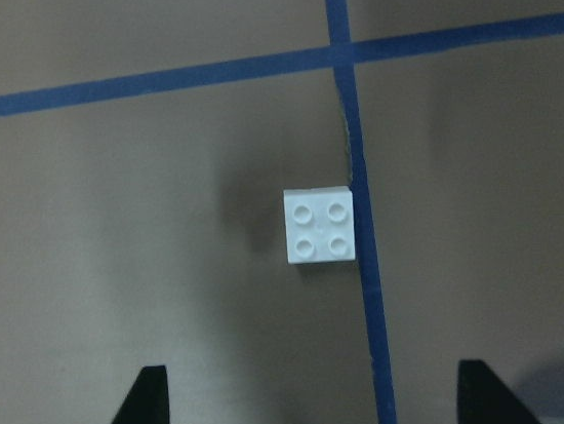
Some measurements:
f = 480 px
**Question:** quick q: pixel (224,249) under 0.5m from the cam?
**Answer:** Yes.

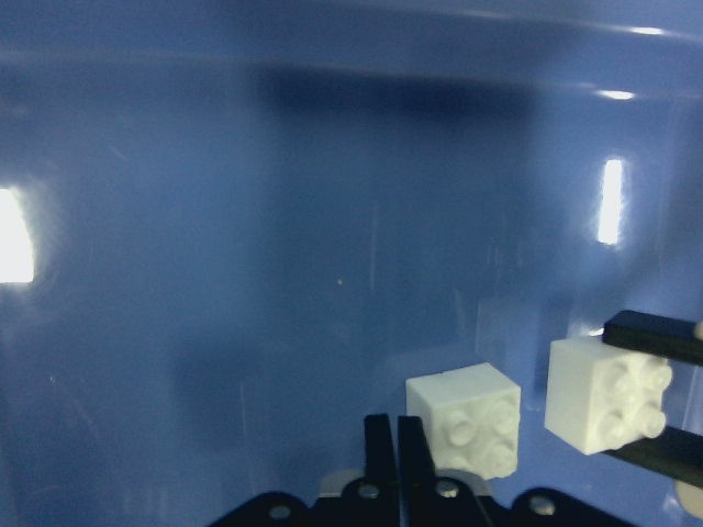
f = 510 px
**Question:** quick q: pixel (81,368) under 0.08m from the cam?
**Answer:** No.

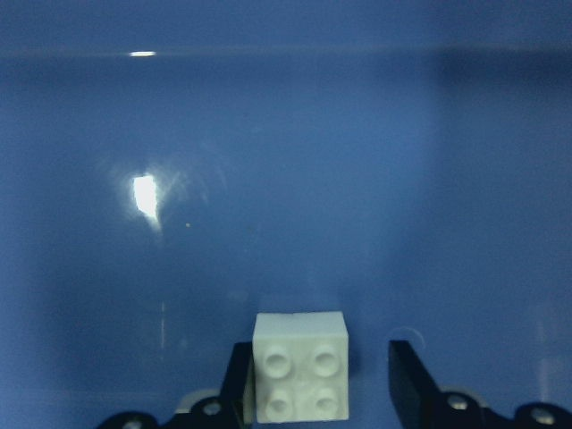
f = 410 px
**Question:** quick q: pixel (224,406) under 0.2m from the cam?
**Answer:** Yes.

